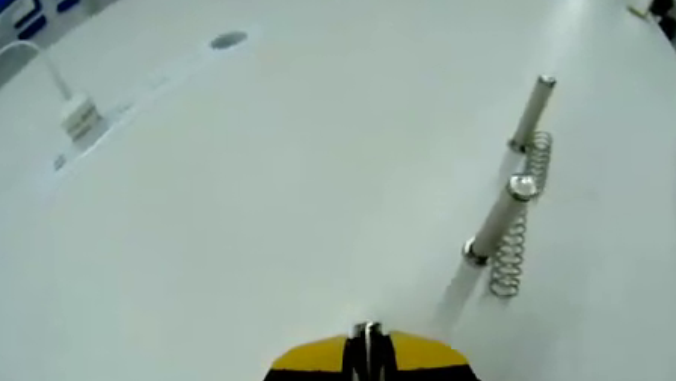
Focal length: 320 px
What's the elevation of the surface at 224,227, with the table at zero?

about 0.0 inches

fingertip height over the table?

about 0.6 inches

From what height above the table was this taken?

about 5.6 inches

